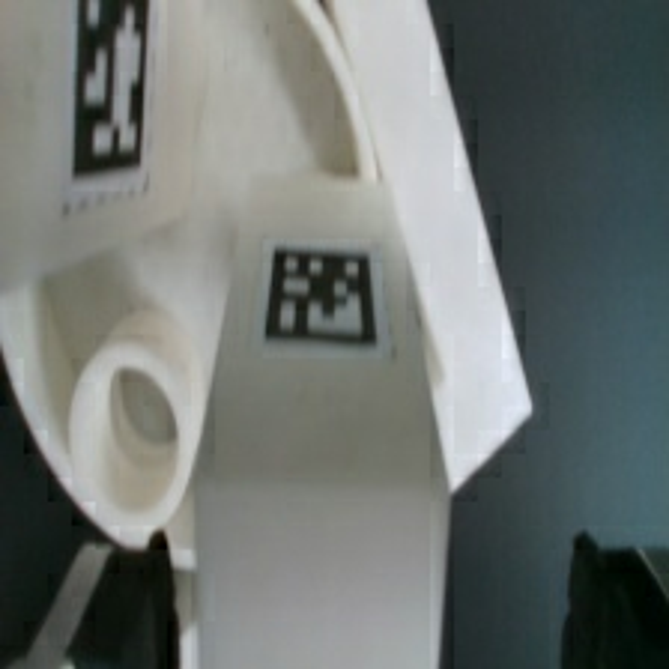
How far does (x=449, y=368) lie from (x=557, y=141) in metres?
0.06

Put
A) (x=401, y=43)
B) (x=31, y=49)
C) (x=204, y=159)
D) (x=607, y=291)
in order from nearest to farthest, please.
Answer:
(x=31, y=49)
(x=401, y=43)
(x=204, y=159)
(x=607, y=291)

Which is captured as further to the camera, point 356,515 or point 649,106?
point 649,106

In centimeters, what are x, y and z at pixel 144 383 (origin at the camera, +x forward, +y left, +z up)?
(15.7, 6.4, -1.0)

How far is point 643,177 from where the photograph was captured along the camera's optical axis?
0.16 m

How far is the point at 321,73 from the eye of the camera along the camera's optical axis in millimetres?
140

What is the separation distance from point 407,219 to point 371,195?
10mm

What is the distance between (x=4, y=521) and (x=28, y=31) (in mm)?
132

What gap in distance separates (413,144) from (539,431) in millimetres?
89

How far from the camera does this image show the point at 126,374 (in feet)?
0.51

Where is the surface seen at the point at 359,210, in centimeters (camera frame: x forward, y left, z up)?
(12.3, -0.5, 1.7)

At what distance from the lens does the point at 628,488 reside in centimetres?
18.2

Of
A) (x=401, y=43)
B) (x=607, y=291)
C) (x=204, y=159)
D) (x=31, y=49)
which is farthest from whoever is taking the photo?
(x=607, y=291)

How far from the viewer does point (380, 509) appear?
77mm

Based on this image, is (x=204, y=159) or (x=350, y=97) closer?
(x=350, y=97)

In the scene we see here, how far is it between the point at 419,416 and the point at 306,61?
0.267 ft

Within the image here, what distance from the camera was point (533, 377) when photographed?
171mm

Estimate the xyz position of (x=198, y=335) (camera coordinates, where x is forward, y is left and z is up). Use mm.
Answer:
(154, 46, -1)

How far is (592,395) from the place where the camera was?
17.4 cm

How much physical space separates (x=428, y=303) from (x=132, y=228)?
7.6 cm

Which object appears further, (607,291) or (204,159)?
(607,291)

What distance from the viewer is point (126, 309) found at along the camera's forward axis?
15.0 centimetres

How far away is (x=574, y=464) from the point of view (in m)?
0.18
